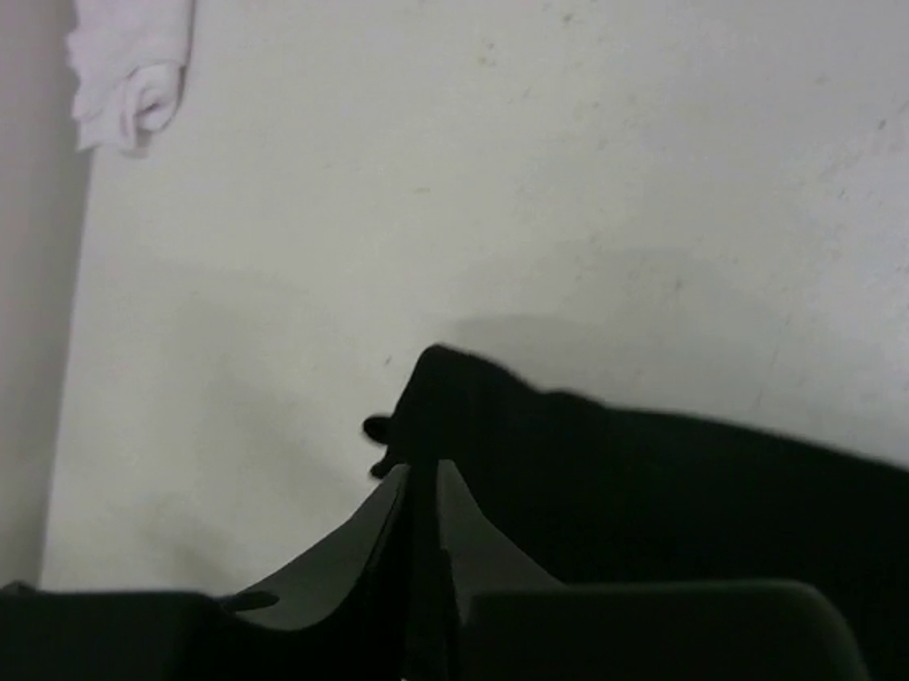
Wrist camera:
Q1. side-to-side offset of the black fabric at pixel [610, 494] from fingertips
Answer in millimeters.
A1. Looks like 66 millimeters right.

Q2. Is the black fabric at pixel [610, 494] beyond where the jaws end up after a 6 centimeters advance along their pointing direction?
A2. no

